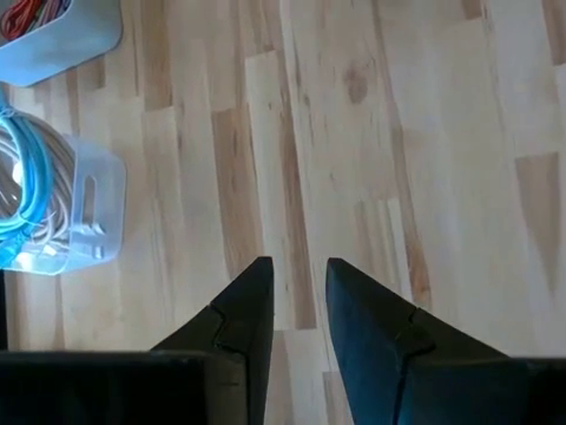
What depth does the camera see point (280, 84) at (cm)? Tell me briefly.
In this image, the depth of point (280, 84) is roughly 38.8 cm.
Does point (40, 19) fall at a range of less than 20 cm from the camera?
No.
How long would a straight line from point (554, 26) to point (205, 27) be (cm)? Tell me briefly.
Taking depth into account, point (554, 26) and point (205, 27) are 32.6 cm apart.
What is the distance between the camera and point (554, 26) (cm)? Tell me briefly.
In camera coordinates, point (554, 26) has a depth of 32.2 cm.
Point (156, 257) and point (280, 84): distance (cm)? Tell me briefly.
From point (156, 257) to point (280, 84) it is 22.8 cm.
